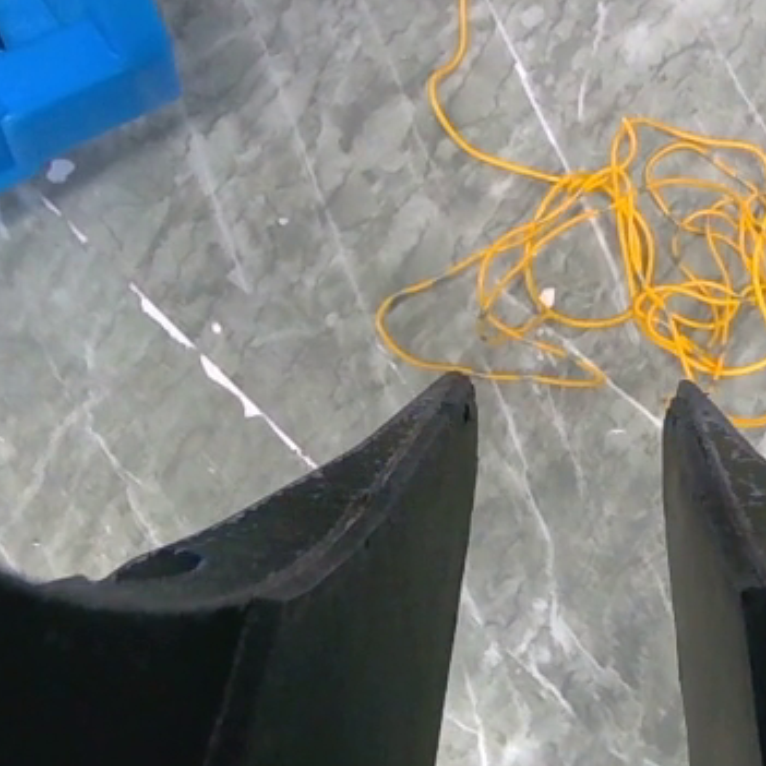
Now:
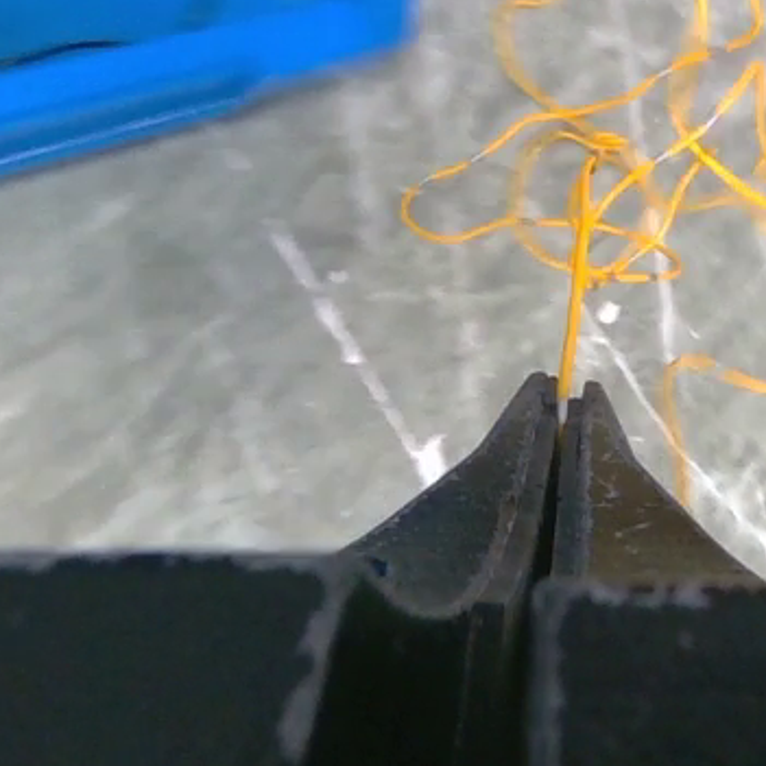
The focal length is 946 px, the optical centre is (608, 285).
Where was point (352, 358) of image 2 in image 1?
[252, 411]
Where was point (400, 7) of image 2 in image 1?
[133, 4]
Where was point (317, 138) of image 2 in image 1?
[162, 190]
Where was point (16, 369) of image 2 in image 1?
out of view
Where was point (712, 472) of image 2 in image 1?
hidden
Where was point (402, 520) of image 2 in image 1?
on the gripper
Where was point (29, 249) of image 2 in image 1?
out of view
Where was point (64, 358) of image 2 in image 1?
out of view
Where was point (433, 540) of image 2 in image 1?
on the gripper
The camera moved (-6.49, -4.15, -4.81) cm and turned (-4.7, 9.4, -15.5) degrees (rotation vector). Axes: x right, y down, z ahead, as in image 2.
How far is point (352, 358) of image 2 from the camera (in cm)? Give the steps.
Match in image 1: (252, 411)
Lens distortion: small
Corrected for the turn = (252, 411) rotated by (4.7, -9.4, 15.5) degrees = (52, 211)
Shift in x = 52 − 352 = -300 px
Pixels from centre = 52 − 608 = -556 px
Depth = (focal length × move right − pixels from centre × move ahead) ÷ shift = (946 × (-6.49) − (-556) × (-4.81)) ÷ (-300) = (-6139.54 − 2674.36) ÷ (-300) = -8813.9 ÷ (-300) = 29.4 cm
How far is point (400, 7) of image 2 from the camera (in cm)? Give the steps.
Match in image 1: (133, 4)
Lens distortion: small
Corrected for the turn = (133, 4) rotated by (4.7, -9.4, 15.5) degrees = (20, -272)
Shift in x = 20 − 400 = -380 px
Pixels from centre = 20 − 608 = -588 px
Depth = (focal length × move right − pixels from centre × move ahead) ÷ shift = (946 × (-6.49) − (-588) × (-4.81)) ÷ (-380) = (-6139.54 − 2828.28) ÷ (-380) = -8967.82 ÷ (-380) = 23.6 cm
